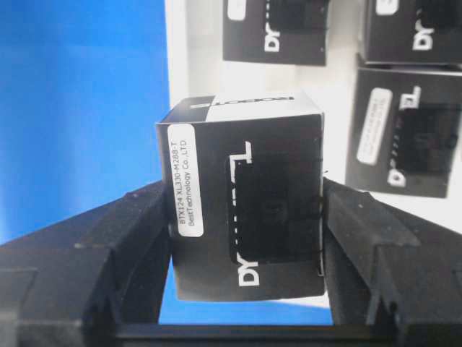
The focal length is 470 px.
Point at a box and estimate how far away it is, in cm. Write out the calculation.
Position in the image: (241, 155)
Edges: (167, 202), (321, 193)
Apparent size = √((321 - 167)² + (202 - 193)²) = 154 px
Real size ≈ 4.1 cm
Depth = focal length × real size / apparent size = 470 × 4.1 / 154 = 12.5 cm
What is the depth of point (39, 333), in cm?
7.4
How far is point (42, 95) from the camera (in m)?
0.30
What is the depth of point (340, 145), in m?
0.26
